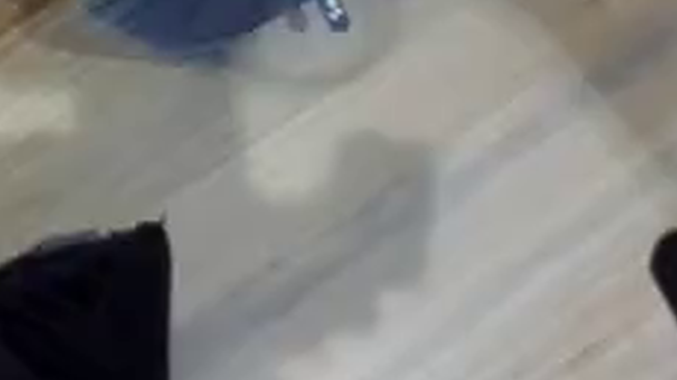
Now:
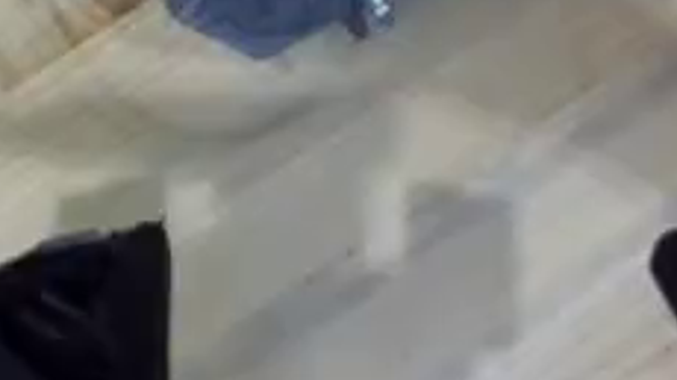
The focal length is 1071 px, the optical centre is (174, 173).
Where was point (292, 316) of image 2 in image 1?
[216, 330]
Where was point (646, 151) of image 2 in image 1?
[569, 157]
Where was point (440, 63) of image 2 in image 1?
[370, 66]
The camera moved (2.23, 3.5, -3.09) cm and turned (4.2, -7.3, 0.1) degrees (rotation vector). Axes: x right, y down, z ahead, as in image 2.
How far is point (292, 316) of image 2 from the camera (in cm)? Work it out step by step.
In image 1: (216, 330)
Lens distortion: small
Corrected for the turn = (216, 330) rotated by (-4.2, 7.3, -0.1) degrees = (356, 414)
Shift in y = 414 − 316 = 98 px
Pixels from centre = 414 − 173 = 241 px
Depth = (focal length × move down − pixels from centre × move ahead) ÷ shift = (1071 × 3.5 − 241 × (-3.09)) ÷ 98 = (3748.5 − (-744.69)) ÷ 98 = 4493.19 ÷ 98 = 45.8 cm
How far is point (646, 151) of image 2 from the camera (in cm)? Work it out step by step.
In image 1: (569, 157)
Lens distortion: small
Corrected for the turn = (569, 157) rotated by (-4.2, 7.3, -0.1) degrees = (733, 236)
Shift in x = 733 − 646 = 87 px
Pixels from centre = 733 − 174 = 559 px
Depth = (focal length × move right − pixels from centre × move ahead) ÷ shift = (1071 × 2.23 − 559 × (-3.09)) ÷ 87 = (2388.33 − (-1727.31)) ÷ 87 = 4115.64 ÷ 87 = 47.3 cm
